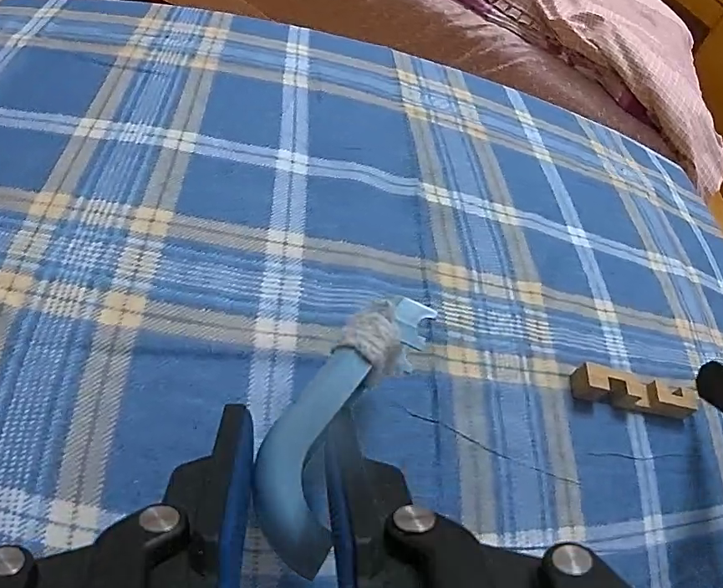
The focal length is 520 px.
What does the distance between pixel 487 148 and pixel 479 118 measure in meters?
0.031

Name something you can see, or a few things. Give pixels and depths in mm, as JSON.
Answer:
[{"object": "plaid table", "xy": [50, 256], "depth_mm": 143}, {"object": "curved blue tube", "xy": [301, 440], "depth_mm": 110}]

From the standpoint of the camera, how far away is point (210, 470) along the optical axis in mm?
92

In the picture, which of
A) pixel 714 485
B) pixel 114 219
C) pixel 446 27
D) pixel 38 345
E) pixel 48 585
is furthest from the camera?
pixel 446 27

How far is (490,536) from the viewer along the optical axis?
14.1 cm

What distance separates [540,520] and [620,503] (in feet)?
0.136

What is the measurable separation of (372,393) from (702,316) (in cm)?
22.8

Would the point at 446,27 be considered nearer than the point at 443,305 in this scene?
No

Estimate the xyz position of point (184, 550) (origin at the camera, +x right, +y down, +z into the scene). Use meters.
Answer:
(-0.028, 0.042, 0.072)

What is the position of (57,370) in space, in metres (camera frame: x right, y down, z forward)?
(-0.084, 0.022, 0.124)

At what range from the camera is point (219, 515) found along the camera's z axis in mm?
79

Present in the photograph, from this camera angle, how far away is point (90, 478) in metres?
0.112

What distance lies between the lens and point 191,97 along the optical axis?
8.38 inches

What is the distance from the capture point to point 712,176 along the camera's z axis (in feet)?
2.268

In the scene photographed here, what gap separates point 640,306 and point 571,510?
0.127 meters

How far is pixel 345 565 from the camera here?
0.076m

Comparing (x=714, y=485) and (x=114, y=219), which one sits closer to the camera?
(x=114, y=219)

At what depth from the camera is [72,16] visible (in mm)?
227
